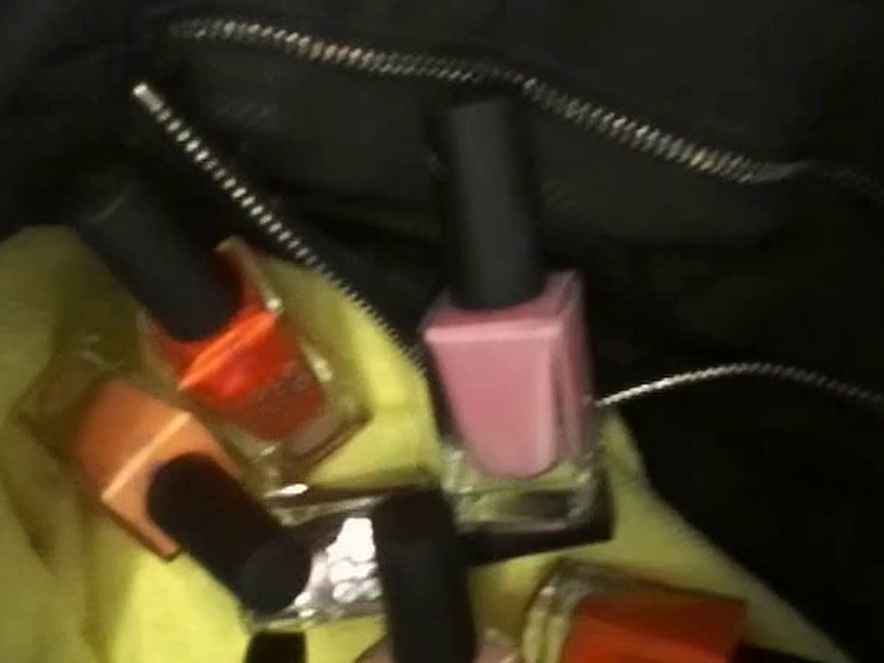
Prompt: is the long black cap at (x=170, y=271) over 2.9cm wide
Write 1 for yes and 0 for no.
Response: 0

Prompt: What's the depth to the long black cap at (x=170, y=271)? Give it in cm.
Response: 21.3cm

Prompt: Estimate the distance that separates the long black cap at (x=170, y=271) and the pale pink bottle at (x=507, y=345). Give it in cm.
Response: 6.1cm

